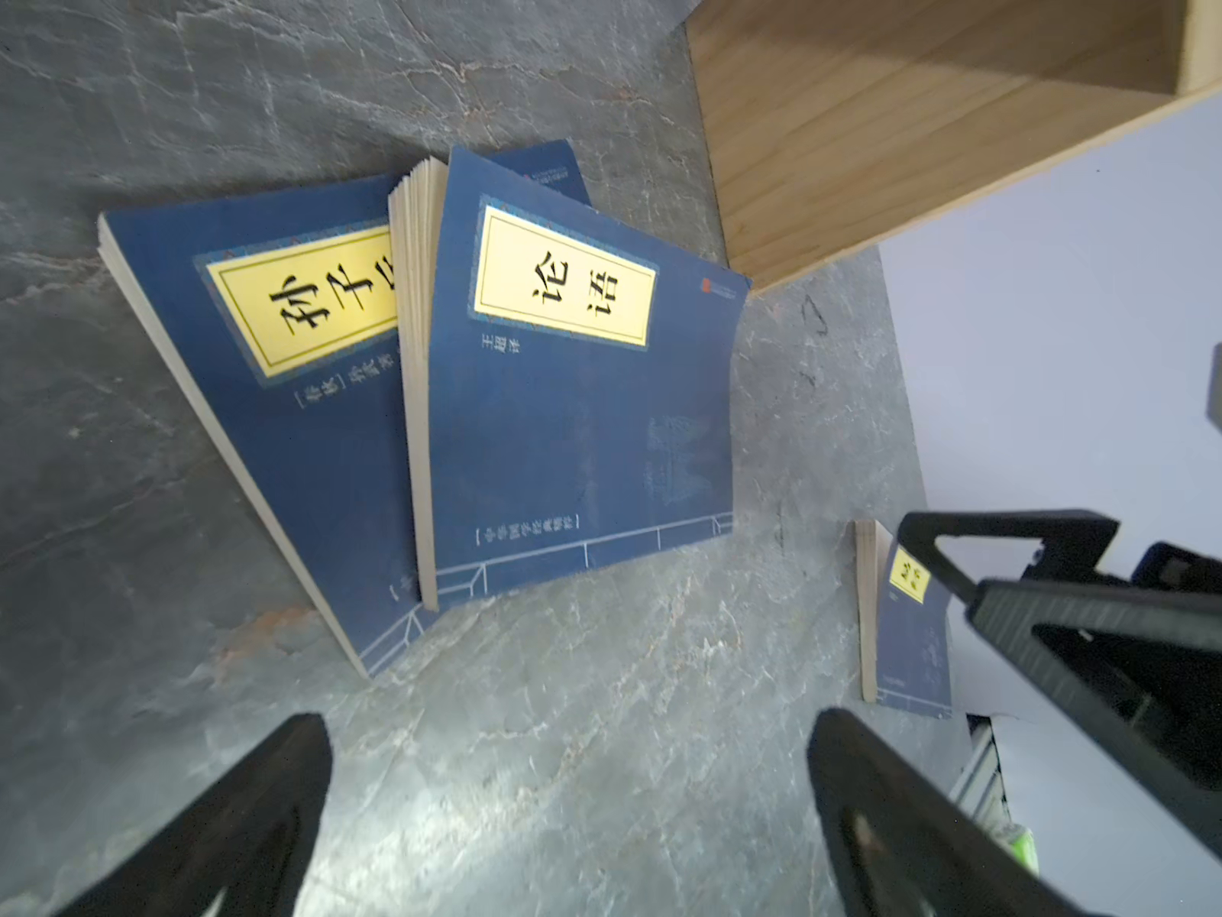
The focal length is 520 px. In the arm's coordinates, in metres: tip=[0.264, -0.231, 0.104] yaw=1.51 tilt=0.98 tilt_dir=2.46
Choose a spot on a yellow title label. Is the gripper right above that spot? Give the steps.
Yellow title label: at (566, 279)
Where the gripper would land: (362, 694)
Error right in the picture ≈ 0.044 m
Error up in the picture ≈ 0.133 m
Picture right, in the arm's axes = (cos(yaw), sin(yaw)) = (cos(1.51), sin(1.51)) = (0.061, 0.998)
Picture up, in the arm's axes = (-sin(yaw), cos(yaw)) = (-0.998, 0.061)
Move = error right × picture right + error up × picture up = 0.044 × (0.061, 0.998) + 0.133 × (-0.998, 0.061) = (-0.130, 0.052) m
Target = tip + move = (0.264, -0.231) + (-0.130, 0.052) = (0.134, -0.179) m
Distance to move = √((-0.130)² + 0.052²) = 0.140 m
Lined up (within 0.02 m)? 0.140 ≥ 0.02, so no
